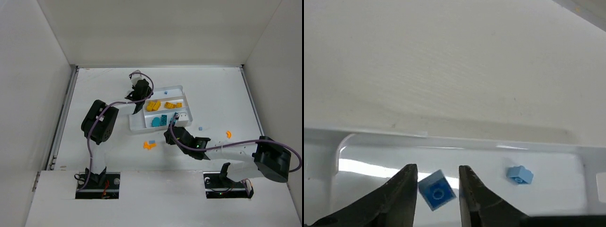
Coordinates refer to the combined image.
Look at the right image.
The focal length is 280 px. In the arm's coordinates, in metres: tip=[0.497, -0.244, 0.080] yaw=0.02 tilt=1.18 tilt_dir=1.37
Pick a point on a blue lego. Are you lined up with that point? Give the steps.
Blue lego: pixel (437, 190)
Spot straight below the gripper: (438, 171)
Offset right in the picture ≈ 0.000 m
Offset up in the picture ≈ -0.010 m
Picture right, in the arm's axes = (cos(yaw), sin(yaw)) = (cos(0.02), sin(0.02)) = (1.000, 0.020)
Picture up, in the arm's axes = (-sin(yaw), cos(yaw)) = (-0.020, 1.000)
Move = offset right × picture right + offset up × picture up = 0.000 × (1.000, 0.020) + (-0.010) × (-0.020, 1.000) = (0.000, -0.010) m
Goal = tip + move = (0.497, -0.244) + (0.000, -0.010) = (0.497, -0.254) m
Length of the move = √(0.000² + (-0.010)²) = 0.010 m
Lined up (within 0.02 m)? 0.010 < 0.02, so yes
